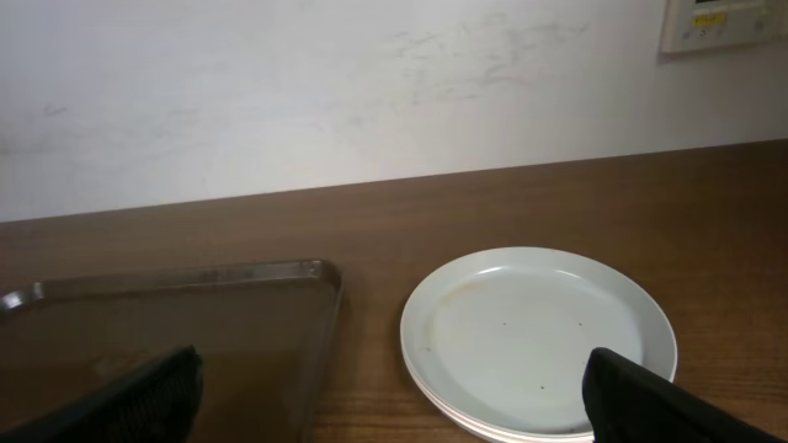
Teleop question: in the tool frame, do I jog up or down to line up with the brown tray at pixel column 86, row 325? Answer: It's down.
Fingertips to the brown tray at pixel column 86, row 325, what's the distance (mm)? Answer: It measures 442 millimeters.
